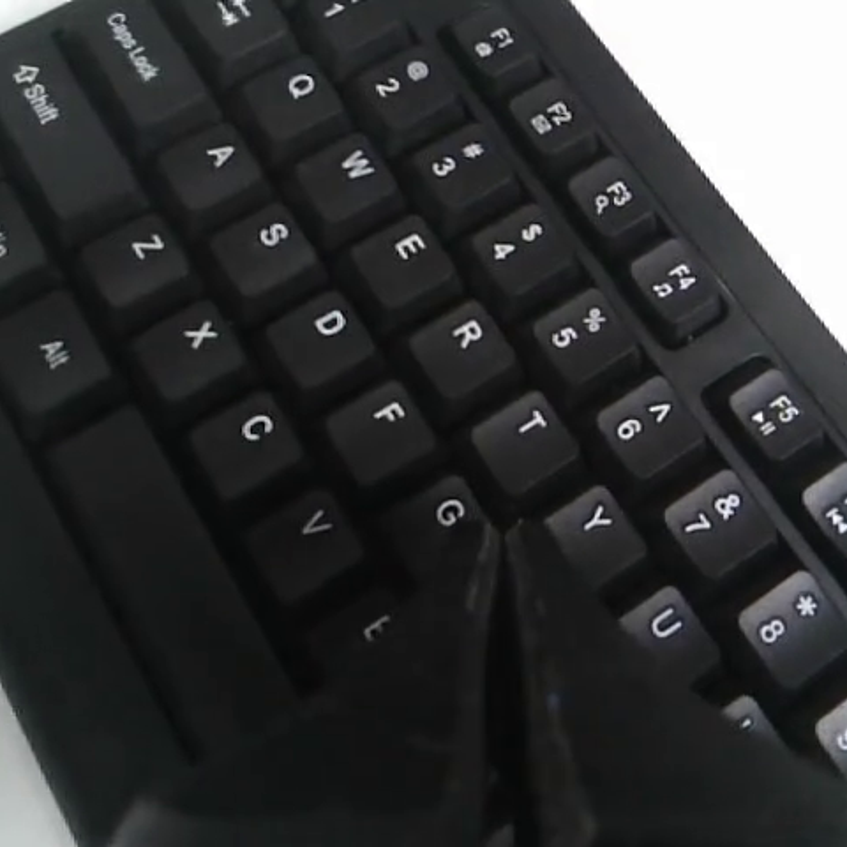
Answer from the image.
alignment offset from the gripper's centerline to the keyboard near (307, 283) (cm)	3.2 left, 3.9 up
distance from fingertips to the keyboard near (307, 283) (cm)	6.8
